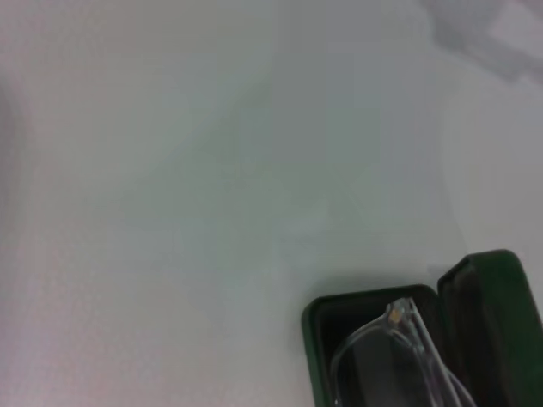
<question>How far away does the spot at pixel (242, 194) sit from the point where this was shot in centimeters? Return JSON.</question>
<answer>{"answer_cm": 25.8}</answer>
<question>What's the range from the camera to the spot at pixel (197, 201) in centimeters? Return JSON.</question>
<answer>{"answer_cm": 25.1}</answer>
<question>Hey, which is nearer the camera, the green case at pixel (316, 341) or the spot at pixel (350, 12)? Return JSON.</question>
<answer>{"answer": "green case at pixel (316, 341)"}</answer>
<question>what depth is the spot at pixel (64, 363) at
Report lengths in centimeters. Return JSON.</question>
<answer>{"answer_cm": 21.4}</answer>
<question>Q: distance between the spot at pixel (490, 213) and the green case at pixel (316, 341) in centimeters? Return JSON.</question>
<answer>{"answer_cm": 12.9}</answer>
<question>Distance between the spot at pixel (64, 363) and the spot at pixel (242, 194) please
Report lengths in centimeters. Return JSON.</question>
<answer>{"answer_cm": 10.8}</answer>
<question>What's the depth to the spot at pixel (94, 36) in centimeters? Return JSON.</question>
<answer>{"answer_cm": 26.9}</answer>
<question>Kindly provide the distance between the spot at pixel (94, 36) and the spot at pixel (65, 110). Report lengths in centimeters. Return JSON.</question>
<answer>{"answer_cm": 4.5}</answer>
